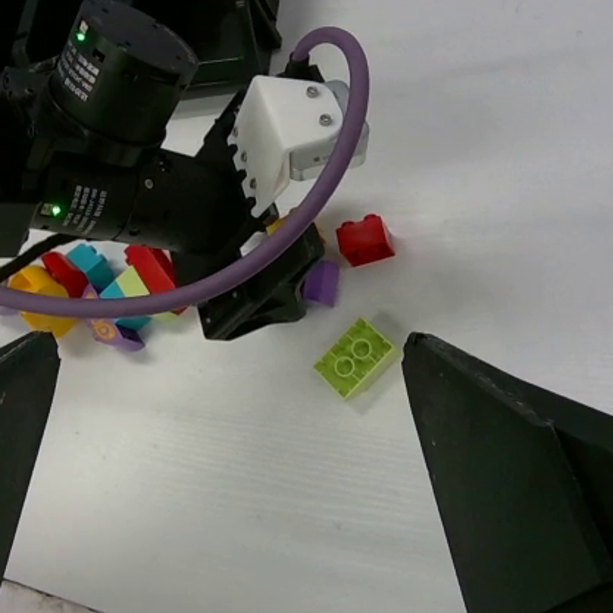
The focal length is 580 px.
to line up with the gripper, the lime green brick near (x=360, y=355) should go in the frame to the left.
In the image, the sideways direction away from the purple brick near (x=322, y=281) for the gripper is left.
